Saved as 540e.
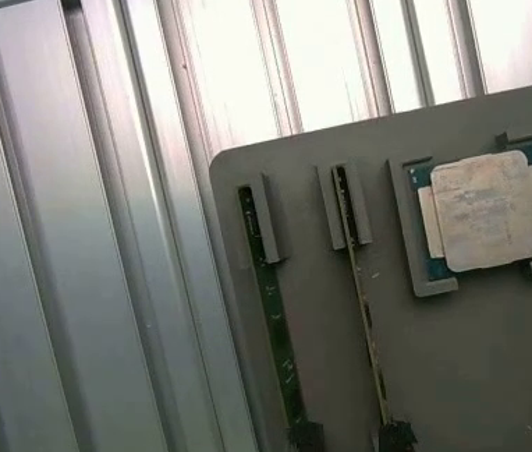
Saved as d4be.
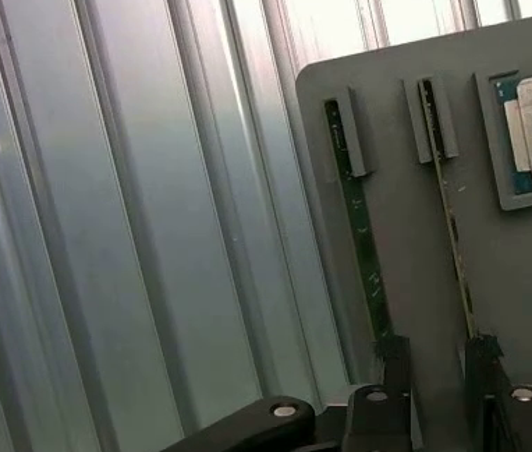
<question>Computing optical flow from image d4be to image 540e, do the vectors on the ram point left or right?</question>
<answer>Left</answer>
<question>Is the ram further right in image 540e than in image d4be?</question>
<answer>No</answer>
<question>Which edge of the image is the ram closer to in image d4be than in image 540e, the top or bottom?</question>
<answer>Top</answer>
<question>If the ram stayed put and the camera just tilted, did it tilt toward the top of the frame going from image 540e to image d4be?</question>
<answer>No</answer>
